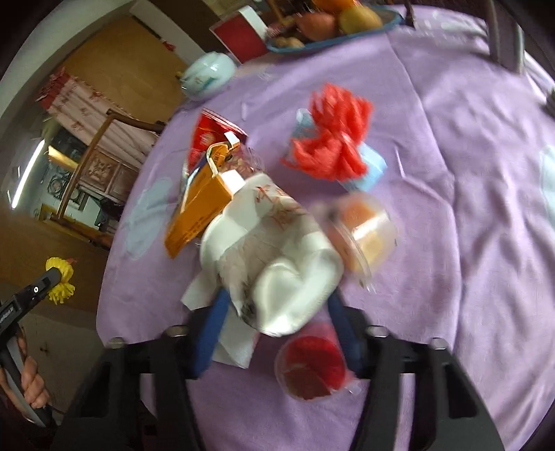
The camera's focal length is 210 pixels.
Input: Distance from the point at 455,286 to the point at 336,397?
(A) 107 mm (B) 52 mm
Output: A
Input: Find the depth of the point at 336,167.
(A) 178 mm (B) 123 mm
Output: B
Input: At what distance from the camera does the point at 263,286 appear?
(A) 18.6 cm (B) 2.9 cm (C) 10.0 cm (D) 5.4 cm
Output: C
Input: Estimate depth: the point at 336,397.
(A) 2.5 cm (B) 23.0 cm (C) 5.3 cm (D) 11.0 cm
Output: D
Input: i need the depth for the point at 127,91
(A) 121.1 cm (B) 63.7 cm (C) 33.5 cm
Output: A
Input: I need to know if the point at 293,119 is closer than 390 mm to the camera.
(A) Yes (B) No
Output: A
